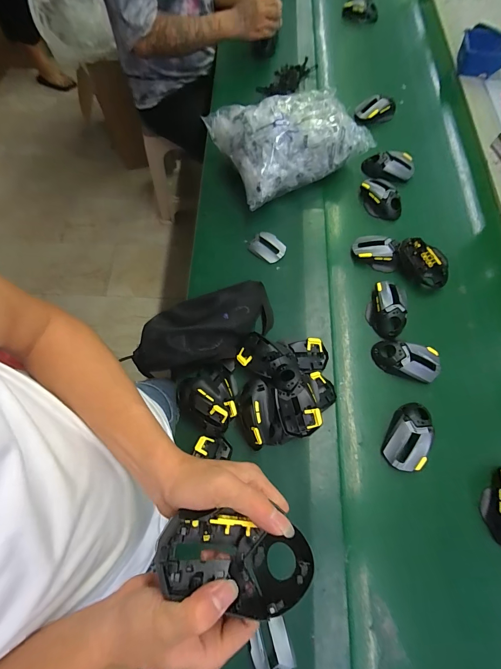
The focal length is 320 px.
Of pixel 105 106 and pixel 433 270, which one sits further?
pixel 105 106

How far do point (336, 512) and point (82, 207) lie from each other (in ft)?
5.845

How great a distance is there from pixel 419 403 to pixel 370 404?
83 millimetres

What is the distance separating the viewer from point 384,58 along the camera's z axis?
1.387 m

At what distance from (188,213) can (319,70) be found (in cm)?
76.5

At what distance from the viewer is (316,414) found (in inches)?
19.70

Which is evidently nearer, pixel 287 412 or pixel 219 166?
pixel 287 412

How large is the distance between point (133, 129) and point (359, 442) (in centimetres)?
174.1

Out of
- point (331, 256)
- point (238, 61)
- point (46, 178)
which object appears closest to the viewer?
point (331, 256)

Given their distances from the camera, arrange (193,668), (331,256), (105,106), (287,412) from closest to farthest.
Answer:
1. (193,668)
2. (287,412)
3. (331,256)
4. (105,106)

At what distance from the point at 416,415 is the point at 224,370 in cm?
34.2

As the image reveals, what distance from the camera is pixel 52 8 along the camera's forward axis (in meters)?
1.162

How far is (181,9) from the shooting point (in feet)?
2.912

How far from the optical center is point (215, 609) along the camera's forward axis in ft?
0.730

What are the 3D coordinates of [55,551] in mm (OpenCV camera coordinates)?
(-155, 173, 252)

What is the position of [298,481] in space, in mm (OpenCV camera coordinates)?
(81, 248, 535)

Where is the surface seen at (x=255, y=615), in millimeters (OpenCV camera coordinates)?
(4, 204, 229)

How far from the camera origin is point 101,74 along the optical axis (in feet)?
4.276

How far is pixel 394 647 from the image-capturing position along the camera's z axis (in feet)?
1.480

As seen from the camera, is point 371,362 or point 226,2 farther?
point 226,2

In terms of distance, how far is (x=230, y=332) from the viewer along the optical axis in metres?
0.580

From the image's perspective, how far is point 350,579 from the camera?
485 mm

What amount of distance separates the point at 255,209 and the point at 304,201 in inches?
4.99
